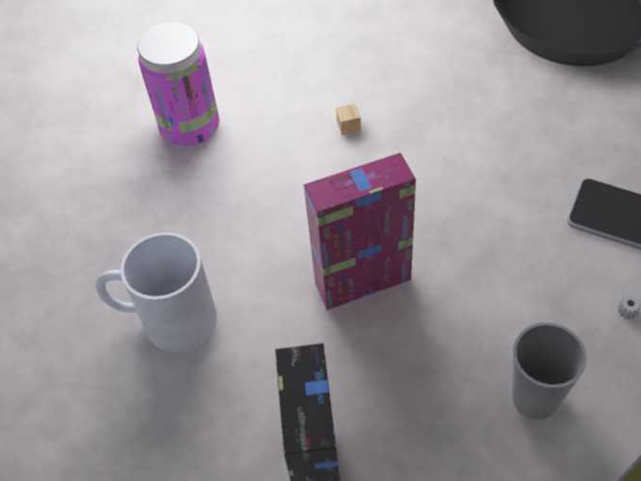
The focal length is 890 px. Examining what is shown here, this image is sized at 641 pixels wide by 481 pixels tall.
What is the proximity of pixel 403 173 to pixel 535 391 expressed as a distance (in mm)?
237

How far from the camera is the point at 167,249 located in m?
0.93

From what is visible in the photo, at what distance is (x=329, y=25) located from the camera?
1.22 m

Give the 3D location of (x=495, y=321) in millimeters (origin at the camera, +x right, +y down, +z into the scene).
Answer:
(187, 86, 948)

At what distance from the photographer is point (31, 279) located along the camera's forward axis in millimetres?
1013

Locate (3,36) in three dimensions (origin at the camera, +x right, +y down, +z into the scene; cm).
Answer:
(-43.5, -28.0, 124.6)

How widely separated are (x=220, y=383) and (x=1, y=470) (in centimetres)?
22.7

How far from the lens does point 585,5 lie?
121.4 cm

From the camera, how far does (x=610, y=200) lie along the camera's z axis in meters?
1.02

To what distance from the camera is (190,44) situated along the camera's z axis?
1.01 m

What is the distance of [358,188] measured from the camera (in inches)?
32.80

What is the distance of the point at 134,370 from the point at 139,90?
0.41 metres

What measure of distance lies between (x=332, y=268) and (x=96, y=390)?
274 mm

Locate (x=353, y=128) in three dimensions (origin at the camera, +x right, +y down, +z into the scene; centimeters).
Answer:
(4.1, -13.8, 110.3)

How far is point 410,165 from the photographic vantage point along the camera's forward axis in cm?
107.6

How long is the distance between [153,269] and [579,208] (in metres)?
0.48

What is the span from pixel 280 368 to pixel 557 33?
693 millimetres

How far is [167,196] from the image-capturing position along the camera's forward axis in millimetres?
1070
